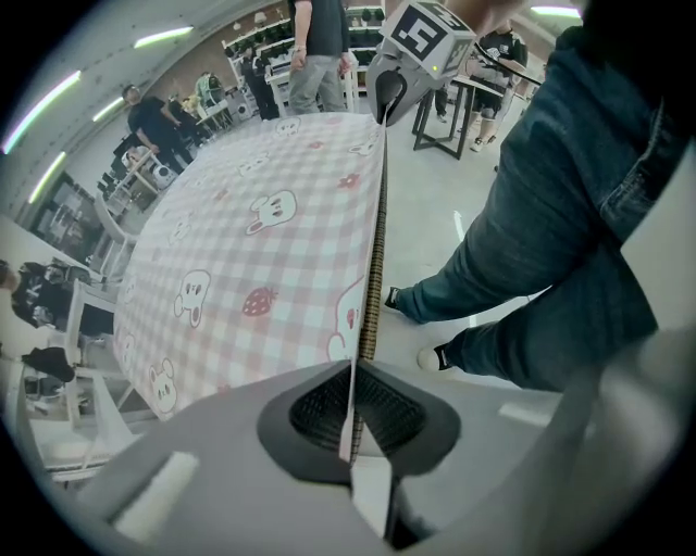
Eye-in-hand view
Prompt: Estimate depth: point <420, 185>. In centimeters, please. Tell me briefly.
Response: The distance from the camera to point <420, 185> is 105.1 cm.

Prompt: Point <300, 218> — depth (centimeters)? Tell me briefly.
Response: Measured from the camera, point <300, 218> is 17.8 cm away.

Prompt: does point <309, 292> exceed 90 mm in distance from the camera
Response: Yes.

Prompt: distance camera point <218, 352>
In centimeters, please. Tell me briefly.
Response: Point <218, 352> has a depth from the camera of 13.3 cm.

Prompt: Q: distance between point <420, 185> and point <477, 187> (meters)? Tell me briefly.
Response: The distance of point <420, 185> from point <477, 187> is about 0.528 m.

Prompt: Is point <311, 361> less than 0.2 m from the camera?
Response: Yes.

